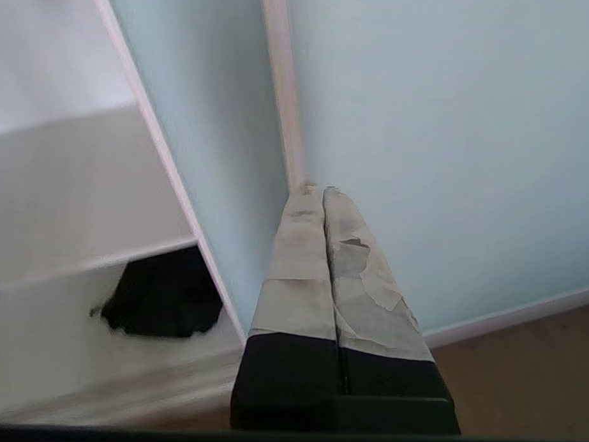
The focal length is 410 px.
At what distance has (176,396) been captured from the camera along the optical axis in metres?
1.00

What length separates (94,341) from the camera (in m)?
1.11

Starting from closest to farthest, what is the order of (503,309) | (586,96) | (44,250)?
(586,96) < (44,250) < (503,309)

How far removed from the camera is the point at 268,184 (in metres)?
0.58

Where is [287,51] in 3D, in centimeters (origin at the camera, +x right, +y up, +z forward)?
(-0.7, 17.1, 41.5)

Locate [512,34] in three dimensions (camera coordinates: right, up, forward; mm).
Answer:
(245, 211, 469)

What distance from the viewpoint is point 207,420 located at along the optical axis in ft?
3.12

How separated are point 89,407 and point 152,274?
372 mm

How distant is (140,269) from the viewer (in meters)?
1.19

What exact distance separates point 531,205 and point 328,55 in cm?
48.0

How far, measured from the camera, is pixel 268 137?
1.708 ft

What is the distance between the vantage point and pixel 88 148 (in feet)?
3.08

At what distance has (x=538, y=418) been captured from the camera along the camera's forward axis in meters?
0.96

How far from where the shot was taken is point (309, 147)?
20.30 inches

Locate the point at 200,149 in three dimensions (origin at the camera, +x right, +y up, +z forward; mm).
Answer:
(-119, 90, 513)

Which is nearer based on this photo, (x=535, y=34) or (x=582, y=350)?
(x=535, y=34)

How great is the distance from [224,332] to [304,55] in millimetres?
831

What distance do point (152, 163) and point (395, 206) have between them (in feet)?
1.73

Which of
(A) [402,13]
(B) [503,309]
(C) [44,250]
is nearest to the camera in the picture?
(A) [402,13]

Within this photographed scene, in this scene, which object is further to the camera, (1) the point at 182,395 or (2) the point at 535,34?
(1) the point at 182,395

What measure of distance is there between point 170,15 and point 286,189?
0.27 m

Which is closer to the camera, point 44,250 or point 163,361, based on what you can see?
point 44,250

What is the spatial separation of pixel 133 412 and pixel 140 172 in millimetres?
578
